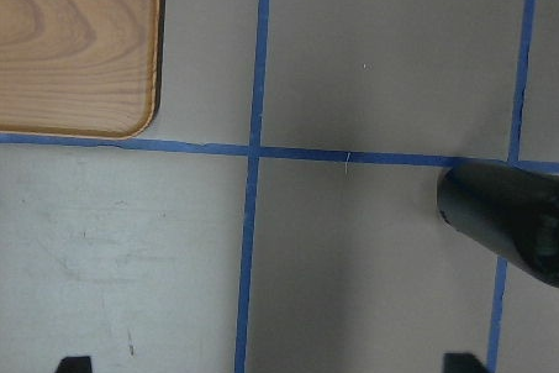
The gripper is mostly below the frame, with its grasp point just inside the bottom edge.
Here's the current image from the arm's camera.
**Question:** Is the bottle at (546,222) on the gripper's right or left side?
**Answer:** right

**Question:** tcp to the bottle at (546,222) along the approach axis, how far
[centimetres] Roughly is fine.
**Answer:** 20 centimetres

